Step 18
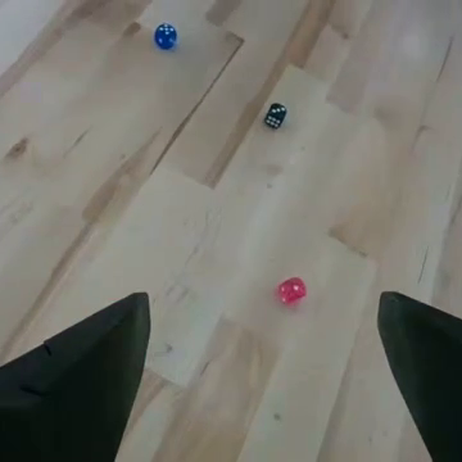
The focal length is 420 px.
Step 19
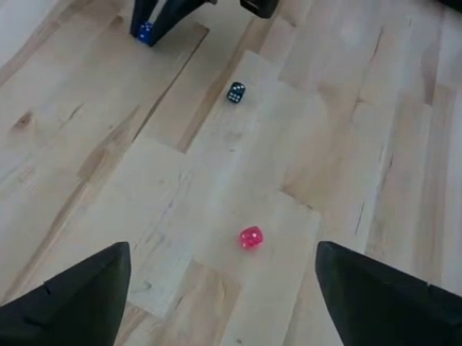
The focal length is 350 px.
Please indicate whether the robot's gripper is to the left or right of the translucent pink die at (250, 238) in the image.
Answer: left
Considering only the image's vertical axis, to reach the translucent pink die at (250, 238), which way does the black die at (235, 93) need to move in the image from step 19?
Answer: down
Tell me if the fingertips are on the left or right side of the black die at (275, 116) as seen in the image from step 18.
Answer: left
